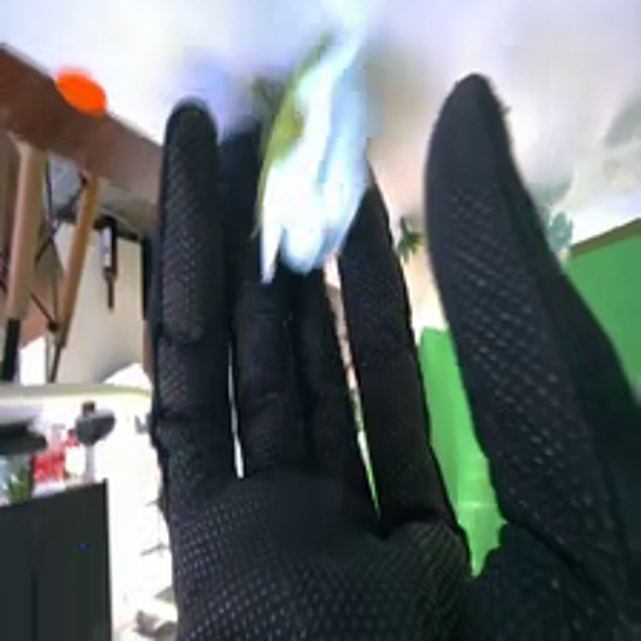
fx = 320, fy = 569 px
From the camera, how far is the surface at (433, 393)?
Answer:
122.8 cm
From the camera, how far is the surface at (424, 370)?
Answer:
124.9 cm
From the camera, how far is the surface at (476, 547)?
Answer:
111.2 cm
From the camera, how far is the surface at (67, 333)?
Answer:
75.6 cm
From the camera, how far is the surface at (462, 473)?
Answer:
115.4 cm
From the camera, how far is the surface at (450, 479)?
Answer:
117.3 cm
